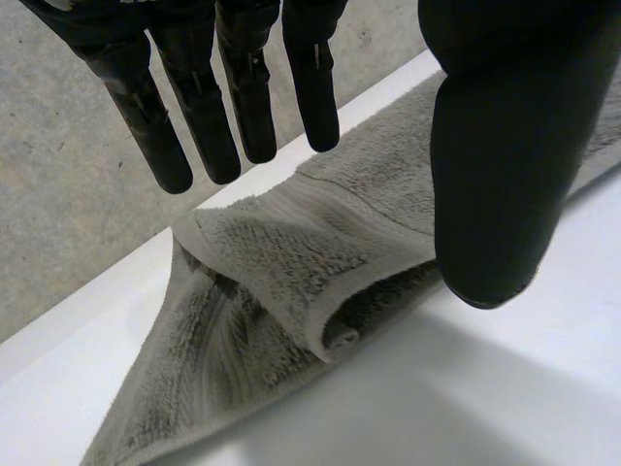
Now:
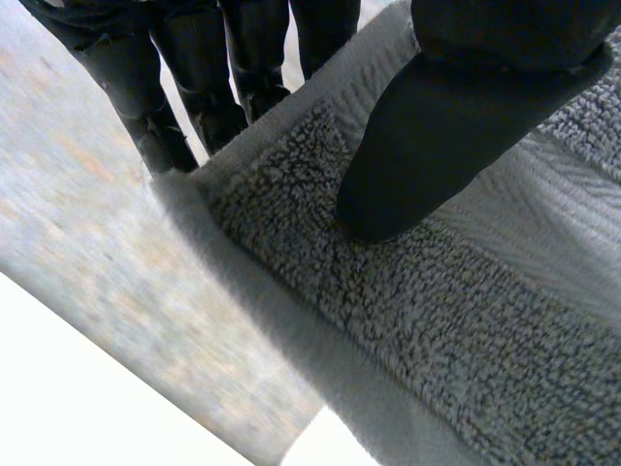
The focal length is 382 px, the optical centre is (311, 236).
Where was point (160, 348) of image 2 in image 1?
out of view
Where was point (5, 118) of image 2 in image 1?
out of view
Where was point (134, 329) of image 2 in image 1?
out of view
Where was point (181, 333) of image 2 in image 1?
out of view
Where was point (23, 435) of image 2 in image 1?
out of view
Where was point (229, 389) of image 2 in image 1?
out of view
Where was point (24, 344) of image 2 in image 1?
out of view
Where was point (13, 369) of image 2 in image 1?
out of view
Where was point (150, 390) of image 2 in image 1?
out of view
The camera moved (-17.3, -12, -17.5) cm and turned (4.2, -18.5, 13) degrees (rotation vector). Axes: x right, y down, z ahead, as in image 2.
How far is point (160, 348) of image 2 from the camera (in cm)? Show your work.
In image 1: out of view, so can't triangulate
Depth: about 65.6 cm
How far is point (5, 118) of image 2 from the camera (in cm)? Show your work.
In image 1: out of view, so can't triangulate
Depth: about 58.9 cm
